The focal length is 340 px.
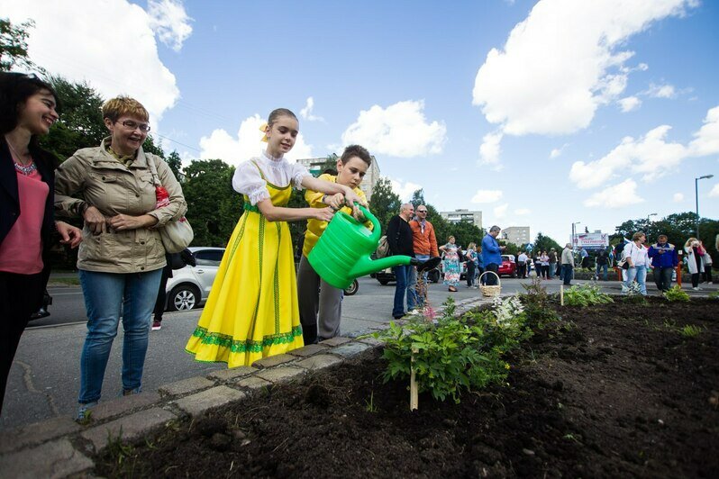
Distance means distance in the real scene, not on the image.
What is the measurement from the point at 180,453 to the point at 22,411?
5.50 feet

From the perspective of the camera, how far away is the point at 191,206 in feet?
84.3

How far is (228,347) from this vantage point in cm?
212

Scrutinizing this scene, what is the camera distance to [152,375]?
2.67 meters

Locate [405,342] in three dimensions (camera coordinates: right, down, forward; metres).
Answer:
(0.22, 0.50, 1.64)

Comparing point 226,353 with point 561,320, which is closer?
point 226,353

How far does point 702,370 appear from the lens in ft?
5.90

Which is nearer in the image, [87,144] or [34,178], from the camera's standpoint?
[34,178]

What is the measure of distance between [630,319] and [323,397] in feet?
11.4

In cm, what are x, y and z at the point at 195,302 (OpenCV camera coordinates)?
(-305, 118, 630)

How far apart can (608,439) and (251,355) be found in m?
1.81

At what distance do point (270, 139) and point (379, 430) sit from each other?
1.81 m

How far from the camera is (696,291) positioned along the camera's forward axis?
924cm

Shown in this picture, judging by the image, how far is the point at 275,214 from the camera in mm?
1990

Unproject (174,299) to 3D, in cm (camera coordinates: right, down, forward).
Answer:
(-328, 106, 602)

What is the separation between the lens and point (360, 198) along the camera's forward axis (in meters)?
2.17

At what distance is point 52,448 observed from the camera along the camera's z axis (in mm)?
1094

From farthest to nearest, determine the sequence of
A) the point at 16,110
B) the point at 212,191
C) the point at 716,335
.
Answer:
1. the point at 212,191
2. the point at 716,335
3. the point at 16,110

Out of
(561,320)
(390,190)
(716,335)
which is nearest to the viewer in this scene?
(716,335)

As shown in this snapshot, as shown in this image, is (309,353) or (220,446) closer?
(220,446)

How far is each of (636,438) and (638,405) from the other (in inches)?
13.9

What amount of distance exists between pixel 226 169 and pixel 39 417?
102ft

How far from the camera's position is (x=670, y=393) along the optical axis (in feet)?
5.30
